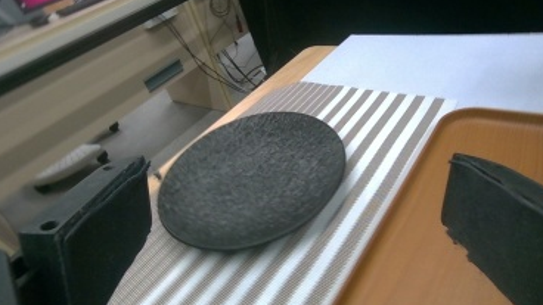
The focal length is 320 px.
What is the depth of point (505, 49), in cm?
42.7
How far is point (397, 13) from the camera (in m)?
1.201
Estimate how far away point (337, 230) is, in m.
0.280
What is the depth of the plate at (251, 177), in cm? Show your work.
Actual size ≈ 20.0 cm
Edge pixels: (161, 217), (343, 144)
Apparent size = sqrt((343 - 161)^2 + (217 - 144)^2) = 196 px
Distance = focal length * actual size / apparent size = 320 * 20.0 / 196 = 32.7 cm
